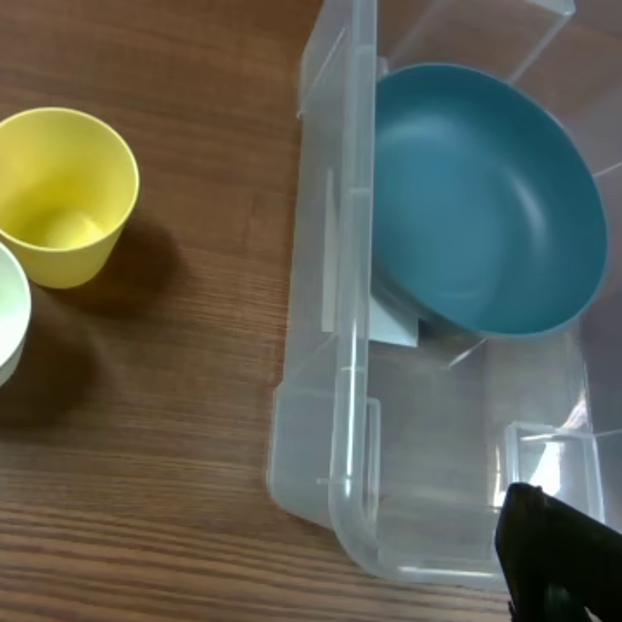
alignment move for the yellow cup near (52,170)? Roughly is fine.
Left 10 cm, up 1 cm

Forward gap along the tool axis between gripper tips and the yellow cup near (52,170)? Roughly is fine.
24 cm

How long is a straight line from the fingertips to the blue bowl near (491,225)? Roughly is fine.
38 cm

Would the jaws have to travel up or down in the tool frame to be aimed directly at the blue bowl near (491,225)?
Down

